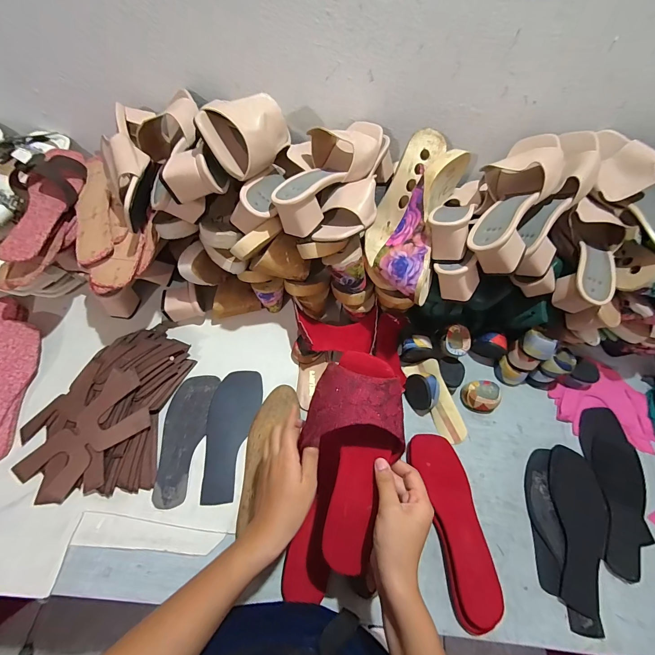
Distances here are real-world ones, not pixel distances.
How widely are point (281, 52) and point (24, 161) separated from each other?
0.468m

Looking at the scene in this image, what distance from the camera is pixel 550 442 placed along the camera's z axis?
0.569m

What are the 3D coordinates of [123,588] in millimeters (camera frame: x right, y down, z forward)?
(-266, 341, 432)

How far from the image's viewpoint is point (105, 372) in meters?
0.528

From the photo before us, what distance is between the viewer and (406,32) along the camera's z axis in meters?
0.454

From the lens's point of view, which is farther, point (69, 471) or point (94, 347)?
point (94, 347)

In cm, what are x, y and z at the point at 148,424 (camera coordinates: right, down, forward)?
(-28.1, 15.2, 51.8)

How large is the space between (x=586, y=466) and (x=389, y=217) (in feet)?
1.746

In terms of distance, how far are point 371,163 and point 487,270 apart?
0.232 m

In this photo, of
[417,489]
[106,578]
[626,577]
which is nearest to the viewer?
[417,489]

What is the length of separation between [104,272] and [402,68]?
1.754 feet

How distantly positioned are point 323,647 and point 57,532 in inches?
15.45

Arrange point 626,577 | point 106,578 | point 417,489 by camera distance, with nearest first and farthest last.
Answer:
1. point 417,489
2. point 106,578
3. point 626,577

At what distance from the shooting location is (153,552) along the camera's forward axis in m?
0.451

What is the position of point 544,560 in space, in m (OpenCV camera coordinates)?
(0.317, 0.341, 0.483)

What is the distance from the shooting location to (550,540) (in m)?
0.495

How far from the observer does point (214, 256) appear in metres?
0.527

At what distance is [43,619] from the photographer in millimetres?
987

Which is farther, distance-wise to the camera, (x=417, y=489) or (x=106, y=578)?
(x=106, y=578)

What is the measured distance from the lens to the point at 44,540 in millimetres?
452

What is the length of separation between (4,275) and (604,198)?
93.7cm

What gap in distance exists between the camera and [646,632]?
1.480 ft

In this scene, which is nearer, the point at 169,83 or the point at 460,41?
the point at 460,41
